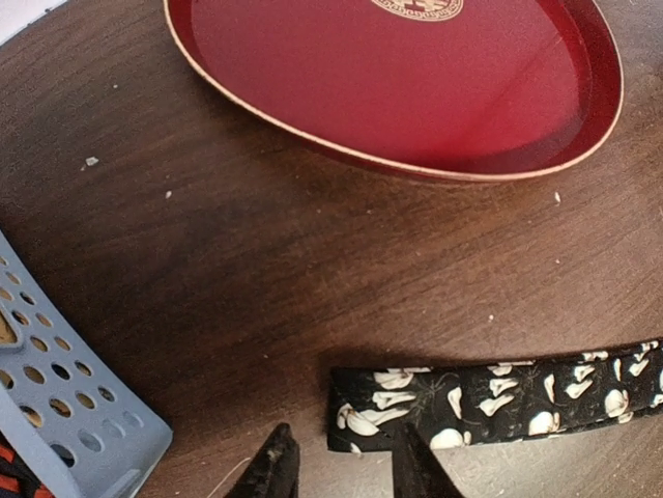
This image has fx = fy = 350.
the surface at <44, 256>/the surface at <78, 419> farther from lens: the surface at <44, 256>
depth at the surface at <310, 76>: 16 cm
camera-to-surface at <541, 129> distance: 17 cm
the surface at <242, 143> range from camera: 15 cm
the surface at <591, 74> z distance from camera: 18 cm
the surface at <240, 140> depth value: 15 cm
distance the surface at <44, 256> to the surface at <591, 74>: 35 cm
